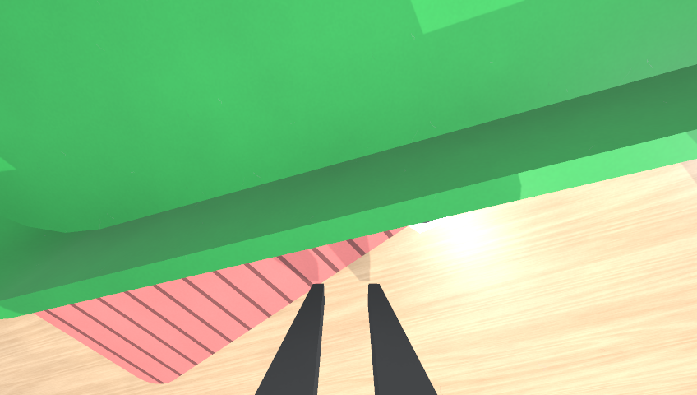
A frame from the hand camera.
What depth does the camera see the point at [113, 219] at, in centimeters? ~11.4 centimeters
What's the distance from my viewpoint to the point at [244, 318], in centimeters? ~13.7 centimeters
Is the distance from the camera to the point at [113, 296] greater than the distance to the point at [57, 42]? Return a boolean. true
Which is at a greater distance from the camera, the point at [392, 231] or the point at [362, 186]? the point at [392, 231]
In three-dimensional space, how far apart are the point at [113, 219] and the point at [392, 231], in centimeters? ~10.2 centimeters
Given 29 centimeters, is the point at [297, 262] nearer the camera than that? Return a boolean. true
